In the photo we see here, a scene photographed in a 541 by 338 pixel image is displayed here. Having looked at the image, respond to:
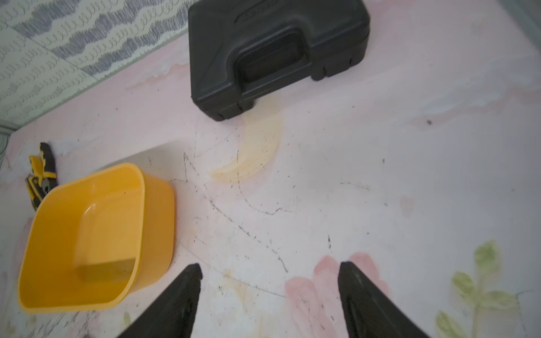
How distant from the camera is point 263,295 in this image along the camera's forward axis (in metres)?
0.221

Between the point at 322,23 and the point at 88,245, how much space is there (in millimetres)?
493

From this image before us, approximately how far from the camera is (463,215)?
17.9 centimetres

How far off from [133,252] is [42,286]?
0.138 metres

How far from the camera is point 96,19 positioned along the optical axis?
41.8 cm

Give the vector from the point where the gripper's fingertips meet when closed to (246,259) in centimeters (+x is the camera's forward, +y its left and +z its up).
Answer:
(14.3, 2.7, -5.9)

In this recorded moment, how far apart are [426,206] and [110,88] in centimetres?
64.2

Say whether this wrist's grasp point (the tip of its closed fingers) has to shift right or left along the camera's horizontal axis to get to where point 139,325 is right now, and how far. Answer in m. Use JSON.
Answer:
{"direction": "left", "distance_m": 0.041}

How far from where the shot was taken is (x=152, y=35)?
45.7 cm

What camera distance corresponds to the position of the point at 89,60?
1.595 feet

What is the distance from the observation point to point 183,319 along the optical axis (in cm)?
7.9

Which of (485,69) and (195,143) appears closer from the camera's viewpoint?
(485,69)

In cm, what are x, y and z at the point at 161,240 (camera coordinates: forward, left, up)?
(25.1, 14.0, -9.2)

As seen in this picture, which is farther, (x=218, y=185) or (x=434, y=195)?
(x=218, y=185)

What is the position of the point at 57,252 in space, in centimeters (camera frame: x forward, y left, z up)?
(32.1, 35.6, -13.7)

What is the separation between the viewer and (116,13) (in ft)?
1.354

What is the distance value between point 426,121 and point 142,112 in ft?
1.544

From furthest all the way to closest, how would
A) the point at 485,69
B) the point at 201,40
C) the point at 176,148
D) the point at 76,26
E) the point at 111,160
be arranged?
1. the point at 76,26
2. the point at 111,160
3. the point at 176,148
4. the point at 201,40
5. the point at 485,69

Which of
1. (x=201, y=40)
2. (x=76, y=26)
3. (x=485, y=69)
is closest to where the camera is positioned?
(x=485, y=69)

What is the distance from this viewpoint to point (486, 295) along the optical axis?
0.161m

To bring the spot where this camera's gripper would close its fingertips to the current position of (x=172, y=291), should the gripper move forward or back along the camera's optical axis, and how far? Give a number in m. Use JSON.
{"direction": "back", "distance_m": 0.022}

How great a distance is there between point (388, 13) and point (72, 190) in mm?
555

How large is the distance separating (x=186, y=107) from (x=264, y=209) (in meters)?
0.233

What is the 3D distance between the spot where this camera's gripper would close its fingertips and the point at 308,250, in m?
0.136

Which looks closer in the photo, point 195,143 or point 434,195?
point 434,195

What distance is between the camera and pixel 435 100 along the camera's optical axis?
0.212 meters

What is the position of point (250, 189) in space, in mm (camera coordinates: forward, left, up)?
(261, 24, -30)
